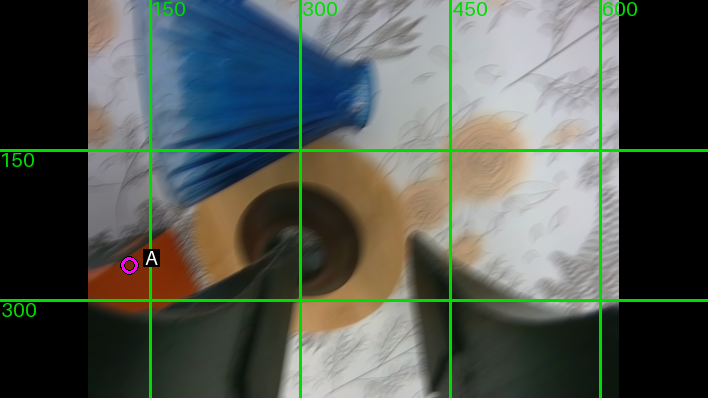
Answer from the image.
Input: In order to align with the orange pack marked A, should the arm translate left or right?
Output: Horizontally, the orange pack marked A is offset from the gripper to the left.
